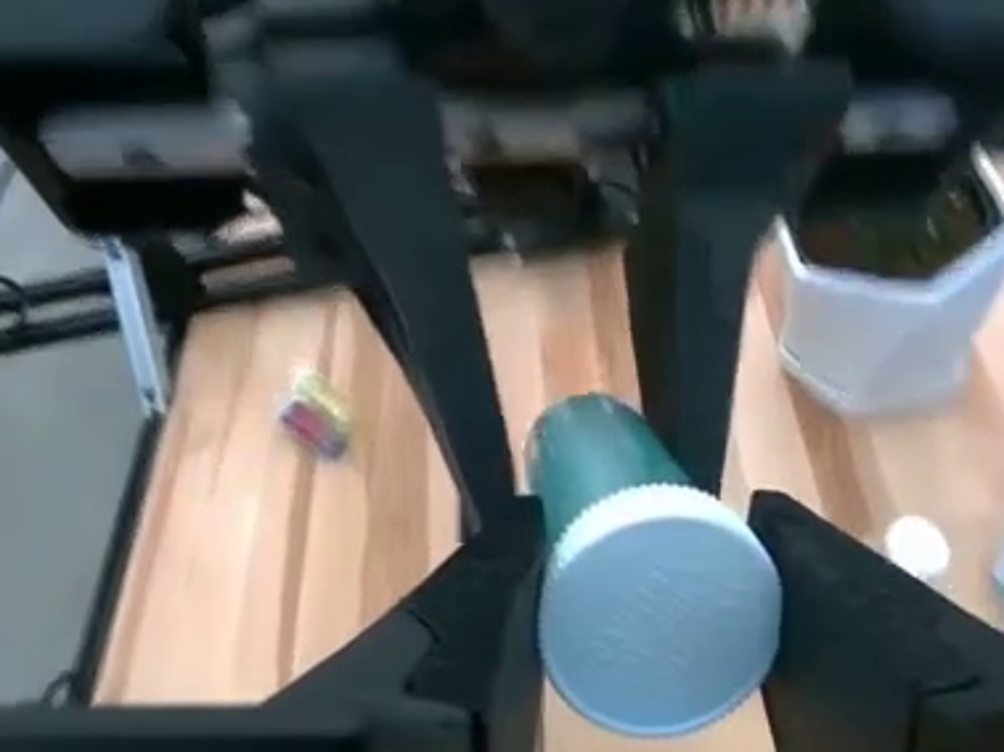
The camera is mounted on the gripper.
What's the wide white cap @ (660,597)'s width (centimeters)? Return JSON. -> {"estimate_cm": 2.5}
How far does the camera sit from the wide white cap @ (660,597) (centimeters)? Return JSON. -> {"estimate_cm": 8.7}
